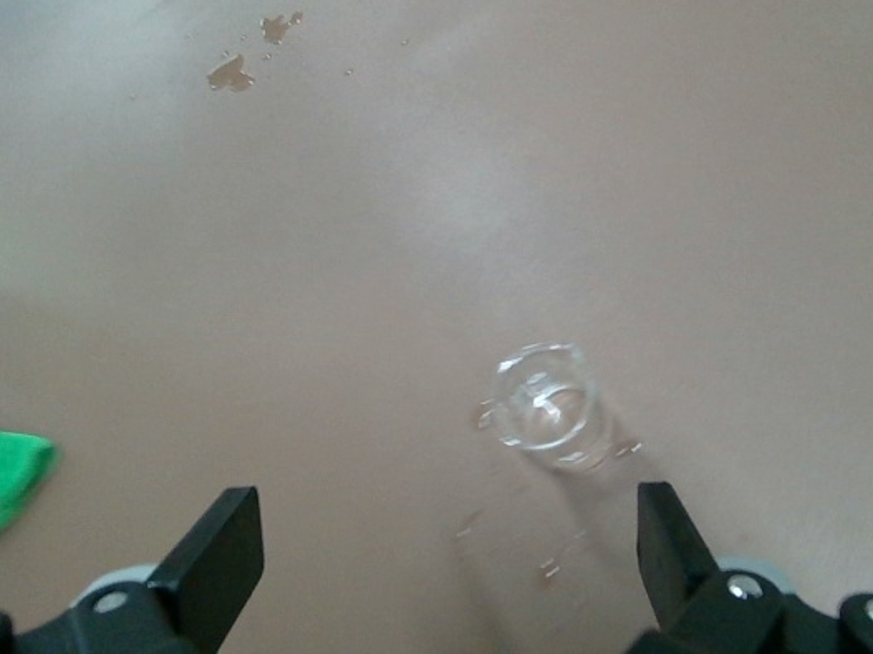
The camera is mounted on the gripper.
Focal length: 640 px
Operator: How far forward, along the gripper's axis, is the cup from the tips of the jaws? In millimetres, please. A rough figure will do. Tell me briefly.
Robot: Roughly 182 mm.
Operator: How far left/right must the TCP travel to sit in line with the cup? In millimetres, please. A rough figure will do. Tell me briefly.
Robot: Estimate: 37 mm to the right.
